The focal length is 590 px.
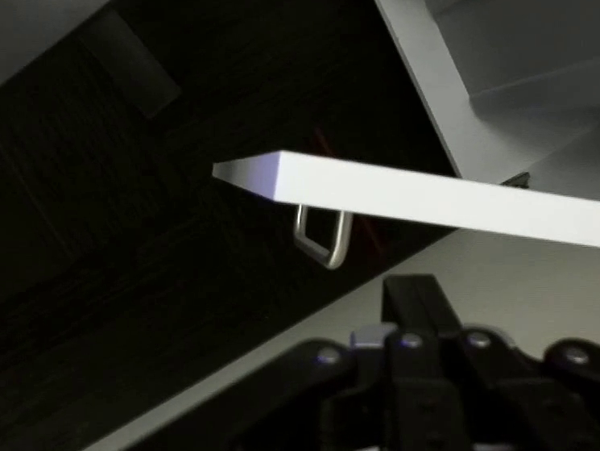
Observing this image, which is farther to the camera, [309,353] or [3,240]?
[3,240]

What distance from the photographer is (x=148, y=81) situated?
0.91 metres

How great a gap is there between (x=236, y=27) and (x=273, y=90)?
0.400 ft

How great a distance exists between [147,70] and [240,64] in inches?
7.56

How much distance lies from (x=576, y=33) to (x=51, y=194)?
0.81 metres

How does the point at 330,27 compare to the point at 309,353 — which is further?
the point at 330,27

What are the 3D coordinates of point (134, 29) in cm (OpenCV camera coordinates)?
(-27.6, -32.7, 100.3)

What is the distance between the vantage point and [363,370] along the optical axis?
0.409 ft

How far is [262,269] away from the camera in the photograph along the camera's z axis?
1.09 metres

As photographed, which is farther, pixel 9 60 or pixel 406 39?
pixel 406 39

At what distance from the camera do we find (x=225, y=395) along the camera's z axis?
107 millimetres

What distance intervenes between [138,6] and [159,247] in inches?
15.96

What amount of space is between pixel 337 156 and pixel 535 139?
0.34 metres

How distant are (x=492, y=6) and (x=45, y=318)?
2.817 ft

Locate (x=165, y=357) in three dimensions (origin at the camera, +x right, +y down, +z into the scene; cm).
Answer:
(-24.9, 24.5, 108.3)

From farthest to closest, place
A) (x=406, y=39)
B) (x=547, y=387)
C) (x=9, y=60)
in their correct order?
(x=406, y=39) > (x=9, y=60) > (x=547, y=387)

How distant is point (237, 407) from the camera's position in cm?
10.3

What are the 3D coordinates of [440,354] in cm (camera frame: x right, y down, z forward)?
(2.9, 2.7, 12.3)

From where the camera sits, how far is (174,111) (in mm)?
1025

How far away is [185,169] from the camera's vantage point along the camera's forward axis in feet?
3.40

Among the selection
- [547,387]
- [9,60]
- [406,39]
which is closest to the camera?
[547,387]

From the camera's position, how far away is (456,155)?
1.00 meters

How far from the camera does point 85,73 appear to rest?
3.250 feet
